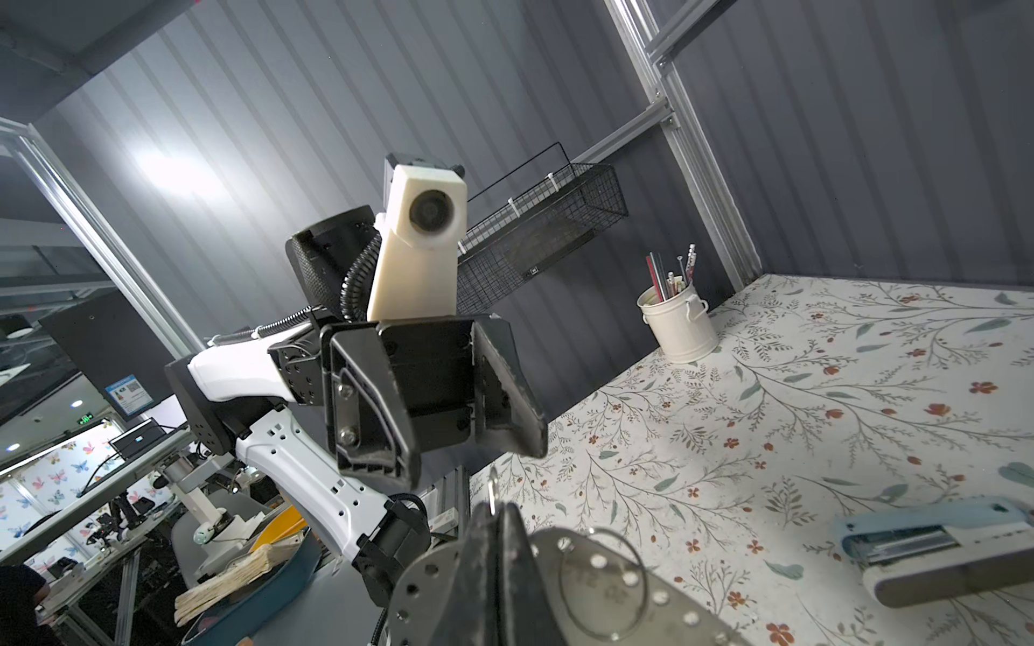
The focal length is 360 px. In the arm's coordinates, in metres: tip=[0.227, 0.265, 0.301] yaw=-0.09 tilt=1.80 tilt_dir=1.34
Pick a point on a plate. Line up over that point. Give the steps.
Plate: at (644, 615)
Going straight down, the gripper lands: below the image
Error right in the image ≈ 0.023 m
Error up in the image ≈ -0.010 m (measured in the arm's xy plane; from this camera angle, the point appears above the landing spot)
Image right, in the arm's axes = (cos(yaw), sin(yaw)) = (cos(-0.09), sin(-0.09)) = (0.996, -0.090)
Image up, in the arm's axes = (-sin(yaw), cos(yaw)) = (0.090, 0.996)
Move = error right * image right + error up * image up = 0.023 * (0.996, -0.090) + (-0.010) * (0.090, 0.996) = (0.022, -0.012) m
Target = tip + move = (0.227, 0.265) + (0.022, -0.012) = (0.249, 0.253) m
Distance to move = sqrt(0.022^2 + (-0.012)^2) = 0.025 m
Lined up already (within 0.02 m)? 0.025 >= 0.02, so no
